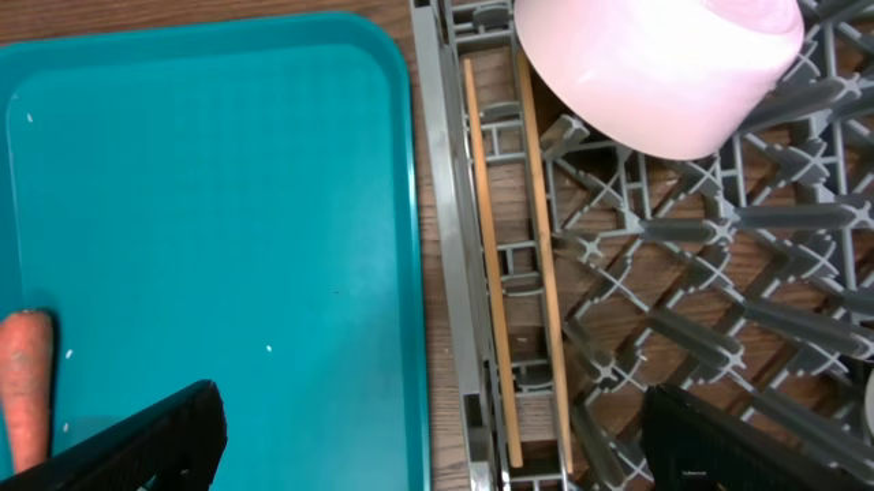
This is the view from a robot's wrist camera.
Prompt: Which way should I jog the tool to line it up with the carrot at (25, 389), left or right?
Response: Aligning the TCP with the carrot at (25, 389) requires a shift to the left.

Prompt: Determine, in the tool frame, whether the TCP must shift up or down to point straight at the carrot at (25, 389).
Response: In the end effector's frame, the vertical direction toward the carrot at (25, 389) is down.

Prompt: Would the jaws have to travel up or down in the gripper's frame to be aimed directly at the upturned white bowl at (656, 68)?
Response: In the gripper's own frame, the vertical direction toward the upturned white bowl at (656, 68) is up.

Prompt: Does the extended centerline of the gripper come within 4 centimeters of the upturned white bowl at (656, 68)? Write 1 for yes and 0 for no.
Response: 0

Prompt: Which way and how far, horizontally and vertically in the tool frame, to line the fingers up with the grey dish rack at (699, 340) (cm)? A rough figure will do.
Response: To line the gripper up with the grey dish rack at (699, 340) in its own frame, it should move 12 centimeters right and 5 centimeters down.

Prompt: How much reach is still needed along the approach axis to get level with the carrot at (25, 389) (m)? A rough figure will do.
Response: To be level with the carrot at (25, 389), the gripper must still advance 0.15 meters.

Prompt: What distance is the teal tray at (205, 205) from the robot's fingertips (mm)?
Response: The Euclidean distance from the gripper fingertips to the teal tray at (205, 205) is 260 millimeters.

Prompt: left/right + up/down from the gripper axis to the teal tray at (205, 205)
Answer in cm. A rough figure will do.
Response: To center the teal tray at (205, 205) on the tool axis, the gripper moves 15 centimeters left and 3 centimeters down.

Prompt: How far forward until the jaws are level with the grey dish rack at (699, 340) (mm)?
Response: Projected onto the approach axis, the distance from the fingertips to the grey dish rack at (699, 340) comes to 91 millimeters.

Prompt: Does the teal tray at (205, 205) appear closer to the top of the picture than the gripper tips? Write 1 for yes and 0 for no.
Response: 1.

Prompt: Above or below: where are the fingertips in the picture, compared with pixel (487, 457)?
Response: The fingertips appear above pixel (487, 457) in the picture.

